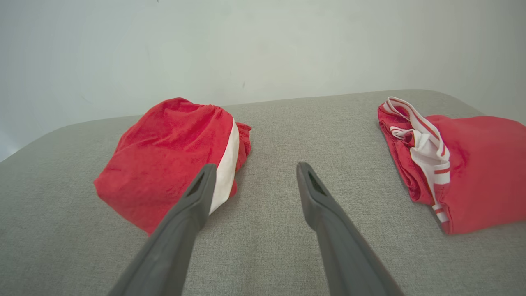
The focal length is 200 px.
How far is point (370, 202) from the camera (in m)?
0.203
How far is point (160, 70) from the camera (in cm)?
60.2
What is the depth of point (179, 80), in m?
0.614
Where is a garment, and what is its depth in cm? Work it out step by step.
Location: (187, 135)
Endpoints: (138, 226), (216, 106)
Apparent size = √((216 − 138)² + (226 − 106)²) = 143 px
Real size ≈ 14.7 cm
Depth = focal length × real size / apparent size = 200 × 14.7 / 143 = 20.6 cm
